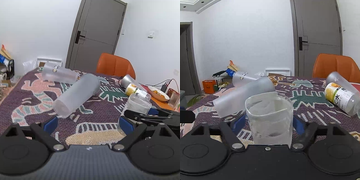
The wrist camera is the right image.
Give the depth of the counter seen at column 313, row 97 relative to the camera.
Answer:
Its depth is about 0.36 meters.
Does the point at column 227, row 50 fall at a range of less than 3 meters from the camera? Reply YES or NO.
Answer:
YES.
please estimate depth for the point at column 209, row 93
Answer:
The camera is 2.32 meters from the point at column 209, row 93.
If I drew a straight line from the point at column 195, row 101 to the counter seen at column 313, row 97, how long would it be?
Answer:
That's roughly 2.56 meters.
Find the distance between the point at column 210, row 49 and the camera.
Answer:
Its depth is about 1.98 meters.
